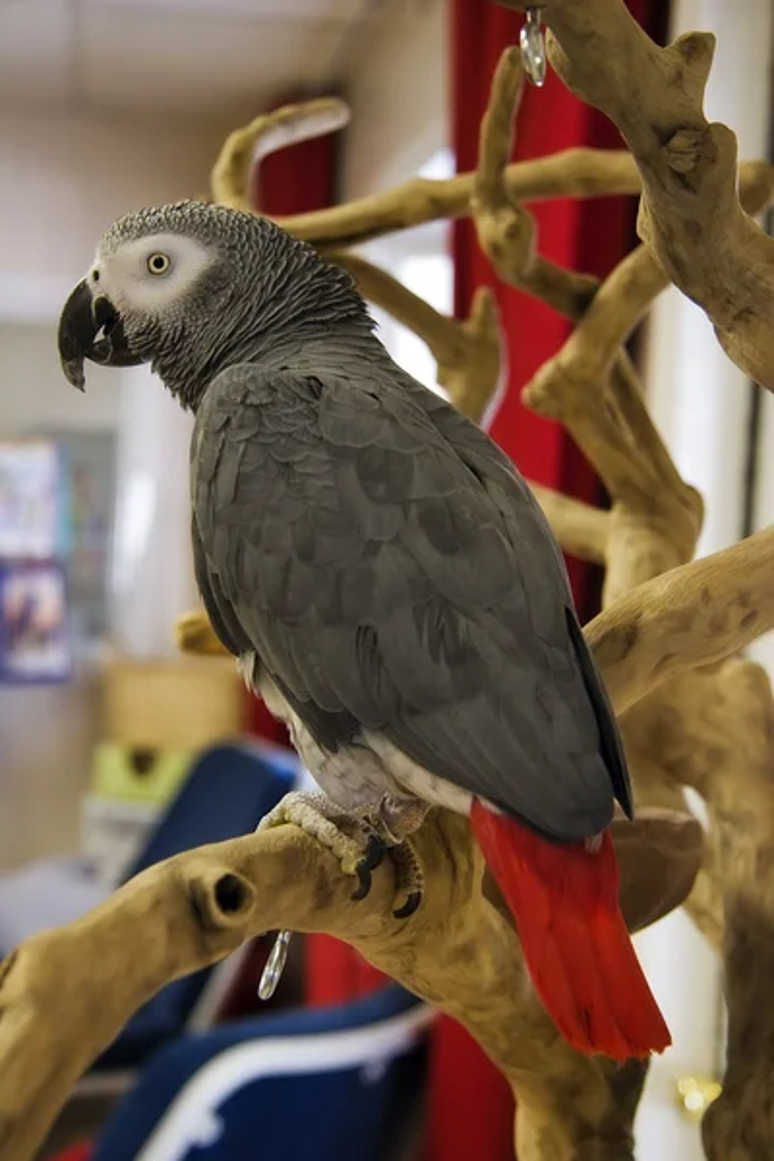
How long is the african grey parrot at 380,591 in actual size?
I'd guess 31.0 centimeters.
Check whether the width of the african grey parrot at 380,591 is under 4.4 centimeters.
No
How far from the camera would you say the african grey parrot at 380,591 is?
About 55.4 centimeters from the camera.
